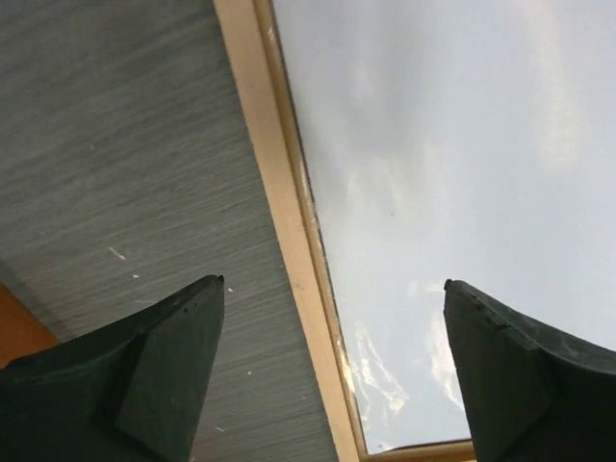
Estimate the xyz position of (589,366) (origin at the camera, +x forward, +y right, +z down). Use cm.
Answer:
(6.6, 4.8, 2.3)

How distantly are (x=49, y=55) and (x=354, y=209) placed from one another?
0.16 m

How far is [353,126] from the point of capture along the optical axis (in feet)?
0.65

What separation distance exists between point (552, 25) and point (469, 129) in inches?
2.13

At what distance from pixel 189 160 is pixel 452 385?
23.2cm

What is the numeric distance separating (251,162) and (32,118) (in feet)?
0.34

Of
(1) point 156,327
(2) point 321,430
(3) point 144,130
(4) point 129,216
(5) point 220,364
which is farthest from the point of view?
(2) point 321,430

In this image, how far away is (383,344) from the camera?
271 mm

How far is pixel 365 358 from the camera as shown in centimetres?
27.8

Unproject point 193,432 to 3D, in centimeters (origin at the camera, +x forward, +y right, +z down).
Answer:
(12.4, -3.3, 5.9)

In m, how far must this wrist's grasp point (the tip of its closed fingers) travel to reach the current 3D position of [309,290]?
0.08

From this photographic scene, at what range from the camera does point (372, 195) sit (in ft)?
0.71

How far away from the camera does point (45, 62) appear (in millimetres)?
191

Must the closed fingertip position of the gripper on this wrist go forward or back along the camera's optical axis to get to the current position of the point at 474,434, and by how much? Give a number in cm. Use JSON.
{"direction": "back", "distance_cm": 3.5}

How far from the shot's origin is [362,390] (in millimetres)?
295

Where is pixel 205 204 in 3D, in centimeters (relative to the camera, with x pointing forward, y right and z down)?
(22.5, -5.4, -1.4)

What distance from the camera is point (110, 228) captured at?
23.5 centimetres

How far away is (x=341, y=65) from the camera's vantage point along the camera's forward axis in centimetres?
18.4

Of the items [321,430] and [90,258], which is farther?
[321,430]

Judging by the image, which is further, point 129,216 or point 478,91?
point 129,216

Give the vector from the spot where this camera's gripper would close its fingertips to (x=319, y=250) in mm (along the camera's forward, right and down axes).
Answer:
(84, -2, -8)

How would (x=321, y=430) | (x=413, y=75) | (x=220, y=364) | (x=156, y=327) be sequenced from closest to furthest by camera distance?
(x=156, y=327)
(x=413, y=75)
(x=220, y=364)
(x=321, y=430)

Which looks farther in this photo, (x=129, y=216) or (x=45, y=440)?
(x=129, y=216)

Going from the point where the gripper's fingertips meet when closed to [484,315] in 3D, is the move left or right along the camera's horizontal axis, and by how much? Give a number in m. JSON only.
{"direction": "right", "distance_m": 0.037}

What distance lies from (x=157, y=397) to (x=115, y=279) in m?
0.17

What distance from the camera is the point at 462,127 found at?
0.20 m

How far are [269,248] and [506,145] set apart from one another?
0.14m
